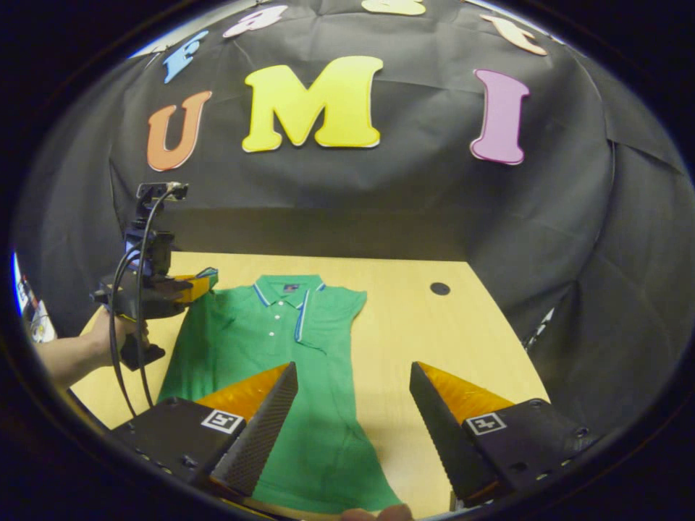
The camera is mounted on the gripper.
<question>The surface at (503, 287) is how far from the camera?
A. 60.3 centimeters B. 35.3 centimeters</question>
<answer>A.</answer>
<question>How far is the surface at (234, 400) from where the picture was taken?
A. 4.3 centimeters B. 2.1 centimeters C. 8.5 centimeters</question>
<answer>C.</answer>
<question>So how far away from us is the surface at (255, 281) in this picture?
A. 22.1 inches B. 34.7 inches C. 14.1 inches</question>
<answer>A.</answer>
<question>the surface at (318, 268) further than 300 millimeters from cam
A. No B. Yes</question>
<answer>B.</answer>
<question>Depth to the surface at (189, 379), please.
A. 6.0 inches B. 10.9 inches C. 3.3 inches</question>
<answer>B.</answer>
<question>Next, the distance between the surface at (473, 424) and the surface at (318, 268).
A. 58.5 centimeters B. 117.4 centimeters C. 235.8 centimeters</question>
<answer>A.</answer>
